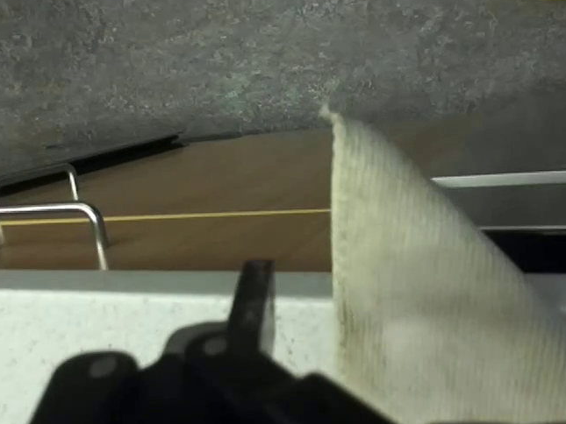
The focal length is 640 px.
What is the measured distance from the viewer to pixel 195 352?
0.12 metres

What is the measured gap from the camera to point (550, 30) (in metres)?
0.94

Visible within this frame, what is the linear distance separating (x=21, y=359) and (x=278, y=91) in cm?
92.3

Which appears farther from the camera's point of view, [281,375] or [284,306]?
[284,306]

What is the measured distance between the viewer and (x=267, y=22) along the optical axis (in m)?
1.16

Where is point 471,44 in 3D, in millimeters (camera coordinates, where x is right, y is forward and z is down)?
(298, 994, -265)

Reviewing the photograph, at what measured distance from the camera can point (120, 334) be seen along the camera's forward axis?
27.6cm

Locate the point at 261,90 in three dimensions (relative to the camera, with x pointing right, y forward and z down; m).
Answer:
(-0.040, 1.196, -0.226)

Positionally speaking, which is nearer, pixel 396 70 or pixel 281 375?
pixel 281 375

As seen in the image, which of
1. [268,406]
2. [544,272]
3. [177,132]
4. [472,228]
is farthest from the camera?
[177,132]

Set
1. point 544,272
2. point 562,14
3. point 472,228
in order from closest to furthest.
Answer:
point 472,228 < point 544,272 < point 562,14

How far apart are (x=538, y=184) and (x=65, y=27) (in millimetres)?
1275

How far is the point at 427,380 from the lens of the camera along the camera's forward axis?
0.20m

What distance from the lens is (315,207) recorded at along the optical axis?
45.6 cm

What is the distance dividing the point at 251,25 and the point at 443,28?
357mm

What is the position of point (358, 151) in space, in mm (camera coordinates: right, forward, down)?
(23, 190, -18)

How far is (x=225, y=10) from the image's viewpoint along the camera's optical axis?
3.909 feet

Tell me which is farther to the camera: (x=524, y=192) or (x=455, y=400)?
(x=524, y=192)

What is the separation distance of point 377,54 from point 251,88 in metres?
0.26

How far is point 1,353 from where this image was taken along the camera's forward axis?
1.034ft

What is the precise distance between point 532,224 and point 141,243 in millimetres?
265

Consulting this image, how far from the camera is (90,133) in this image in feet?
4.66

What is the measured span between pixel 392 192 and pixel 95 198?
52.0cm
